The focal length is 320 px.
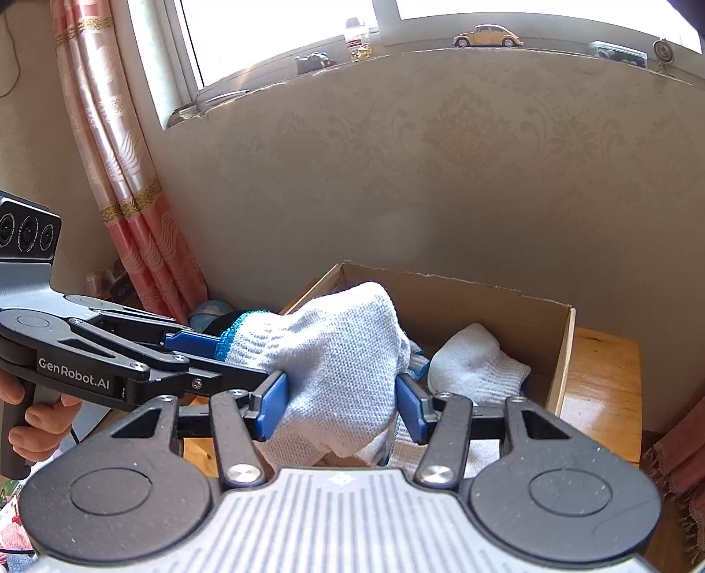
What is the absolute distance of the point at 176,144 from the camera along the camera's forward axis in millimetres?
813

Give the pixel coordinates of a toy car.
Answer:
[487,35]

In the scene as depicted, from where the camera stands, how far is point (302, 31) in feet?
1.804

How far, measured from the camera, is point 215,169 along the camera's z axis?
799mm

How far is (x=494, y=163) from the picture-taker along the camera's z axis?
17.98 inches

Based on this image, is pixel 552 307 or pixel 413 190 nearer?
pixel 552 307

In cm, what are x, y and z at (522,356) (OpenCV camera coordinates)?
(20.9, 6.2, 33.4)

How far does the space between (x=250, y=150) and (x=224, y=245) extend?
391 millimetres

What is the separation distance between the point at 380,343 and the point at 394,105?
49.6 centimetres

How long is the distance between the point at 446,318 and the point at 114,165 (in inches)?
40.65

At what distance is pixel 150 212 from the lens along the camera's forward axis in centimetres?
95.2

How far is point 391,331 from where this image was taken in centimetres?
13.8

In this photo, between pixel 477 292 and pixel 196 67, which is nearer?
pixel 477 292

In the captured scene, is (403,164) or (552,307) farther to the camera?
(403,164)

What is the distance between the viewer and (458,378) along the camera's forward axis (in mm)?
315

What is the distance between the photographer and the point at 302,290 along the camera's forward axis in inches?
36.86

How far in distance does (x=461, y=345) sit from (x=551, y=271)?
0.326 m

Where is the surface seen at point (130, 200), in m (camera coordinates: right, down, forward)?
(-0.684, -0.331, 0.868)
